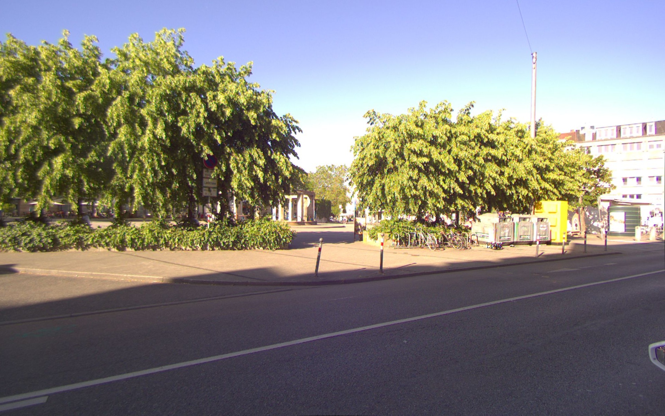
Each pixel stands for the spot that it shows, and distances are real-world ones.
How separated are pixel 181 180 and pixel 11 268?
19.1 feet

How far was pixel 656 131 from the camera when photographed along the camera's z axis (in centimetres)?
6317

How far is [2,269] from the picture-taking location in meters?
8.84

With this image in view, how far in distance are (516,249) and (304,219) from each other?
2299 cm

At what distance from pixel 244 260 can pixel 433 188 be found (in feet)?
29.3

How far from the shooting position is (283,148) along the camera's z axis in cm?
1531

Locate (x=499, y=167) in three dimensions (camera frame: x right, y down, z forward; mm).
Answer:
(8781, -2193, 18204)

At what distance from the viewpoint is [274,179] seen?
14.4m

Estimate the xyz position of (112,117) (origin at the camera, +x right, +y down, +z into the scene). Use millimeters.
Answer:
(-7356, -2950, 11256)

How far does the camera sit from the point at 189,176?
13210 millimetres

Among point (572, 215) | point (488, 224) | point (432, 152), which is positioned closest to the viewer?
point (432, 152)

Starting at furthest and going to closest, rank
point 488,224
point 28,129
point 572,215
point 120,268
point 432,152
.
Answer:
point 572,215 > point 488,224 > point 432,152 > point 28,129 > point 120,268

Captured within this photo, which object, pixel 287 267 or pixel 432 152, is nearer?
pixel 287 267

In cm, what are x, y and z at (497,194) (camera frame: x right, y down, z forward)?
(926, -89, 1938)

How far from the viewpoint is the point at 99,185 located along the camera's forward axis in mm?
12460

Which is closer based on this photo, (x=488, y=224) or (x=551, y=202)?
(x=488, y=224)

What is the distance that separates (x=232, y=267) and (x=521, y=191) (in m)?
16.3

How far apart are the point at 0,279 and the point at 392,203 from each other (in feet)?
46.2

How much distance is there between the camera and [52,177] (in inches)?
459

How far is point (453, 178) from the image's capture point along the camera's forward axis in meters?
17.2

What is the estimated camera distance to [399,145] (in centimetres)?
1596

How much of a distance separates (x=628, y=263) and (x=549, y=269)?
3670mm

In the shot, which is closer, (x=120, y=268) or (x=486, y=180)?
(x=120, y=268)
